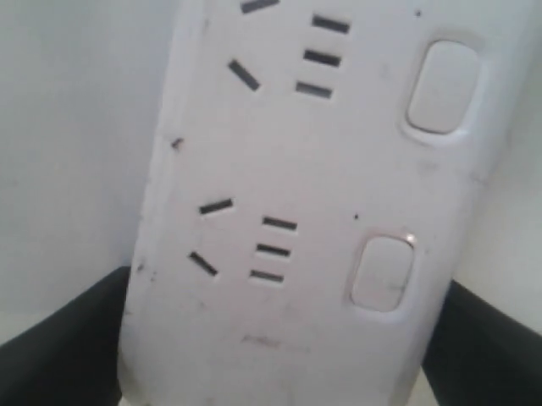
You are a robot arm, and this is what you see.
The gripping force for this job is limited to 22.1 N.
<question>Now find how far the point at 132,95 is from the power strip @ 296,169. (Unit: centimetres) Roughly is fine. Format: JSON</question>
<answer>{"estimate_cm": 6}</answer>
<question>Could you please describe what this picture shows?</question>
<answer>The picture shows a close-up of a white power strip with slotted outlets and rounded buttons, with dark gripper fingers on either side of it against a pale background.</answer>
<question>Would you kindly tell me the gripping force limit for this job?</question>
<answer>The gripping force limit for this job is 22.1 N.</answer>
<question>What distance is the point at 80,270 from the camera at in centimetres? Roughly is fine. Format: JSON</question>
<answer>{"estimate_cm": 12}</answer>
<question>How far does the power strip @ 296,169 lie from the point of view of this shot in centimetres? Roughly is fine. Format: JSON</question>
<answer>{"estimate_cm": 8}</answer>
